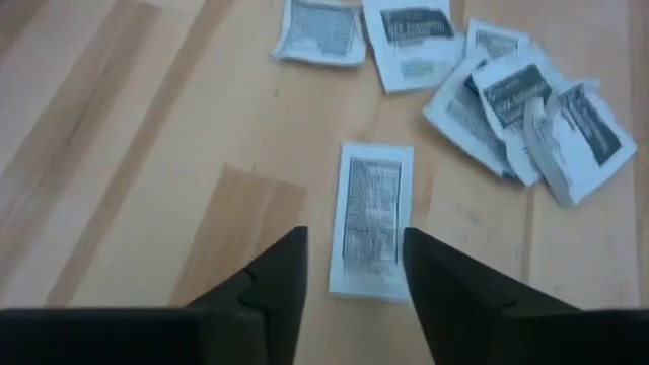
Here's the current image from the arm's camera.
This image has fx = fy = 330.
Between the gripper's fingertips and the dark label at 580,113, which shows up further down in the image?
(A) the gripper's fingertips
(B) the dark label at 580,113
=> (A)
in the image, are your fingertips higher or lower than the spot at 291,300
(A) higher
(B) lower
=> (A)
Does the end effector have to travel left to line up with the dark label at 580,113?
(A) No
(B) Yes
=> (A)
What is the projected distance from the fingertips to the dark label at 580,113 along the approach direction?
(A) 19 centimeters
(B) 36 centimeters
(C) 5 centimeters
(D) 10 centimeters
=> (C)
